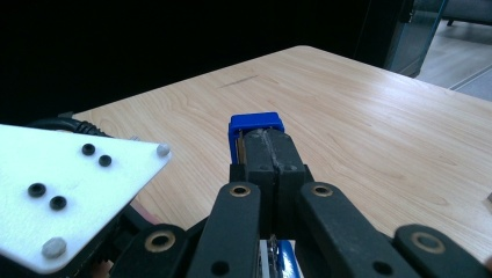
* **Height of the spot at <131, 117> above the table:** 0.0 centimeters
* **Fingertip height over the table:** 12.4 centimeters
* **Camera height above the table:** 19.8 centimeters
